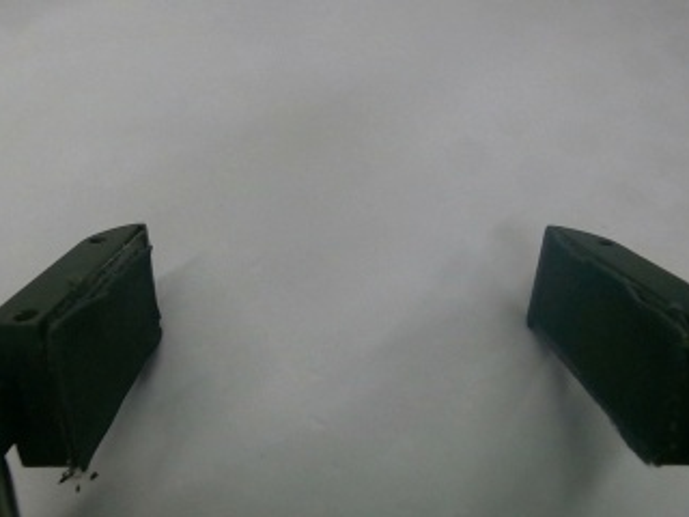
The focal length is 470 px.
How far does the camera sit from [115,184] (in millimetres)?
113

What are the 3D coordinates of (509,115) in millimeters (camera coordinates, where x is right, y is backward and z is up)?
(45, -131, 39)

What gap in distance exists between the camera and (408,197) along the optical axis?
0.12 m

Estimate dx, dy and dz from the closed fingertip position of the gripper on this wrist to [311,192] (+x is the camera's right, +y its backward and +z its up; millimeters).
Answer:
(-11, -4, 18)

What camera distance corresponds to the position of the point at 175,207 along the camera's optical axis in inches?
4.39

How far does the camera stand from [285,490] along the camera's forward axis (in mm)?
88

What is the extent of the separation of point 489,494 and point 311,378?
0.04 meters

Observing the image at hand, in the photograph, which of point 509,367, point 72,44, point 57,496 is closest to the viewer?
point 57,496

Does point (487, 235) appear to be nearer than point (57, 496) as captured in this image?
No

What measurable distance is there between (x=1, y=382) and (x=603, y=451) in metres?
0.11

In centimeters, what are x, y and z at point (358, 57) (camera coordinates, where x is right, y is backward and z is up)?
(0.4, -13.6, 5.9)

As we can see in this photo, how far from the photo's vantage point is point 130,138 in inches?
4.67

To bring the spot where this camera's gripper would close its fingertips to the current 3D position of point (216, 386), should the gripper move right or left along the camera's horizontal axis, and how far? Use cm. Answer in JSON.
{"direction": "left", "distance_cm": 2.9}

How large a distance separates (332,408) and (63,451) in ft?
0.16

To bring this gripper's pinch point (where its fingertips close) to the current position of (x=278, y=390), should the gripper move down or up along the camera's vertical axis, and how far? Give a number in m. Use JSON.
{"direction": "down", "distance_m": 0.025}

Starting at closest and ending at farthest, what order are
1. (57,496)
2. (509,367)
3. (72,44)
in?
(57,496), (509,367), (72,44)

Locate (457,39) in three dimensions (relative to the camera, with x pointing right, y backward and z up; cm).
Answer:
(3.4, -14.2, 6.6)

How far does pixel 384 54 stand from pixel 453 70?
2.0 cm

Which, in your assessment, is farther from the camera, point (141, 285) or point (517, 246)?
point (517, 246)

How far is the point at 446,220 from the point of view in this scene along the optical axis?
0.380 ft

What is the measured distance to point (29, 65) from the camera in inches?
4.97

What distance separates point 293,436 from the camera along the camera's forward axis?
0.09 meters

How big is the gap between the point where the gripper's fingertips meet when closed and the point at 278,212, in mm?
23

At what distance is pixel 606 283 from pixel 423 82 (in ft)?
0.27

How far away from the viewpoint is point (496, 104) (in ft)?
0.43

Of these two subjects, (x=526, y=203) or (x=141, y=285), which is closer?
(x=141, y=285)
